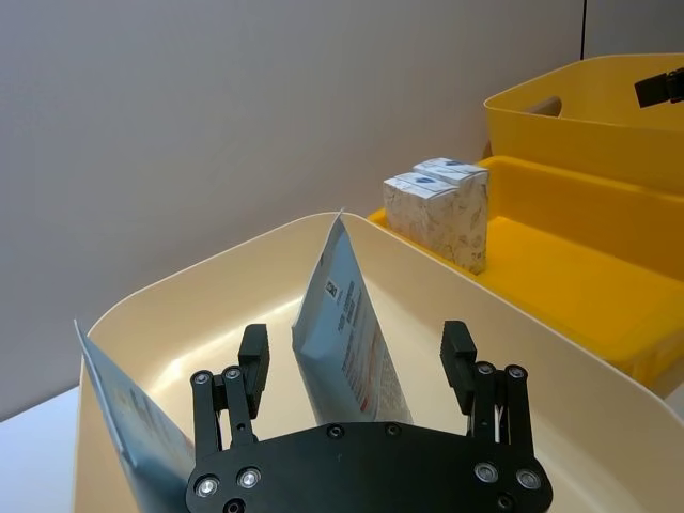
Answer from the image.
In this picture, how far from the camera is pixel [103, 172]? 339 mm
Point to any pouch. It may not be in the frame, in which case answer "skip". [340, 282]
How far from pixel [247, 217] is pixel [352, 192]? 115 mm
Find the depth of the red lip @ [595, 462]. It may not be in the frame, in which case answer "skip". skip
